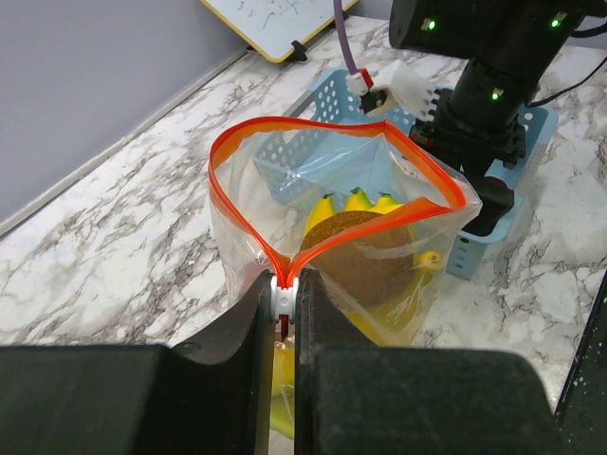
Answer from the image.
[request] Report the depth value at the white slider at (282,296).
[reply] around 0.126 metres
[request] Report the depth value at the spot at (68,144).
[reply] around 0.619 metres
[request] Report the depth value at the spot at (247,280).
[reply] around 0.152 metres
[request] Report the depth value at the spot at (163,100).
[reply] around 0.719 metres
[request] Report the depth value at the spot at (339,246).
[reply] around 0.149 metres
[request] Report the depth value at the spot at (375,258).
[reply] around 0.167 metres
